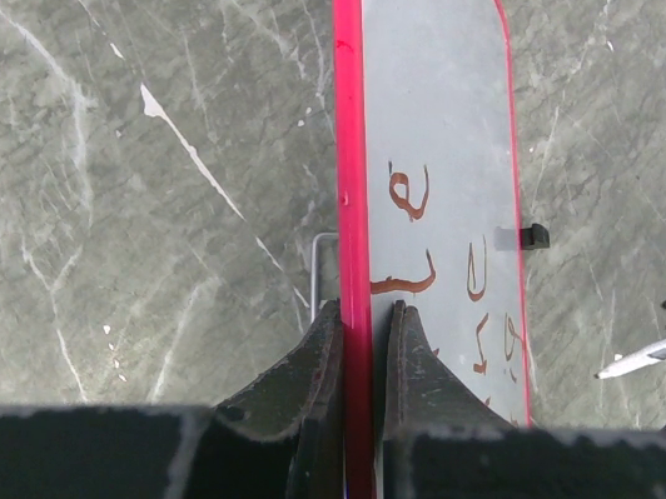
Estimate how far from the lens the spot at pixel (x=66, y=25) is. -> about 33.8 cm
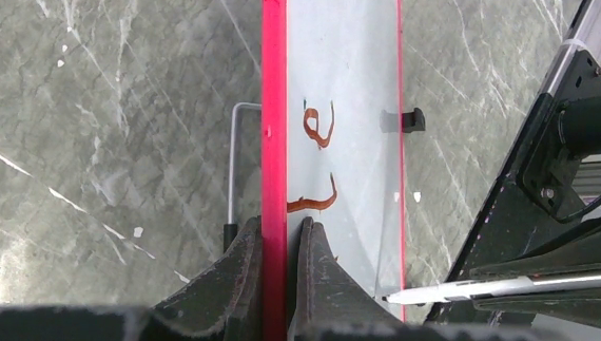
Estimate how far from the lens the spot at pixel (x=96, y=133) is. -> about 30.5 cm
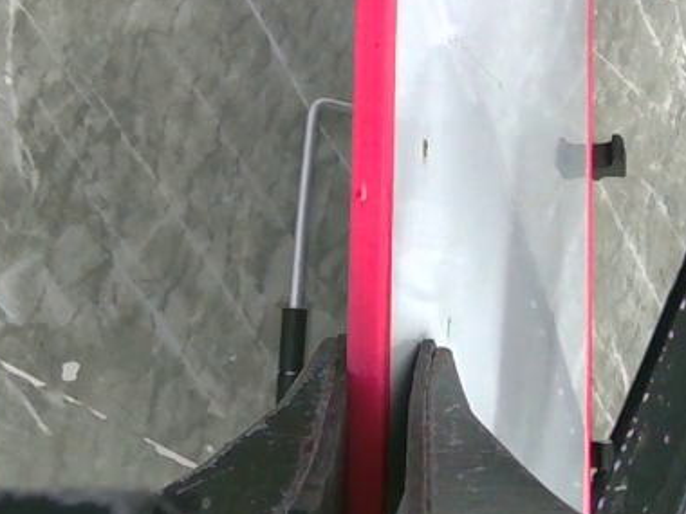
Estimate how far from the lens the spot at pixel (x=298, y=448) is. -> about 9.3 cm
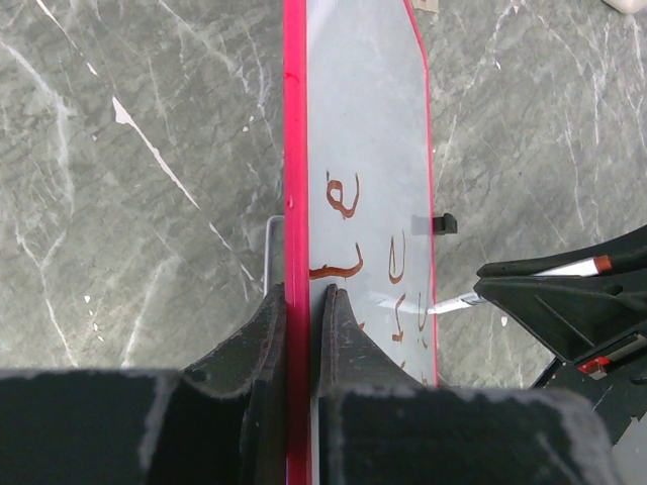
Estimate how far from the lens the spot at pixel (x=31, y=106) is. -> about 30.5 cm
